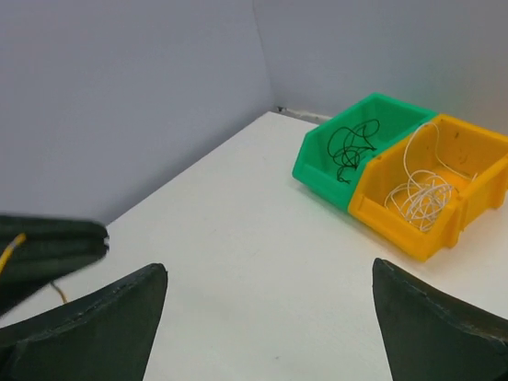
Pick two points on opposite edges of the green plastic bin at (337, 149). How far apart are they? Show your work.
Actual span ≈ 18.3 cm
Opposite edges: (311, 189), (394, 99)
Apparent span = √((394 − 311)² + (189 − 99)²) = 122 px
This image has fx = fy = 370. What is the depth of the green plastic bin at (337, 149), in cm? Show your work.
Distance from the camera = focal length × actual span / apparent span = 370 × 18.3 / 122 = 55.5 cm
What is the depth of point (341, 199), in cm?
47.4
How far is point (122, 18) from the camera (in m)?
0.534
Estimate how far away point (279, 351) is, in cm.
38.3
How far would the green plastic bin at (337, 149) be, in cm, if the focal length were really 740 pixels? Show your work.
Distance from the camera = focal length × actual span / apparent span = 740 × 18.3 / 122 = 111.0 cm
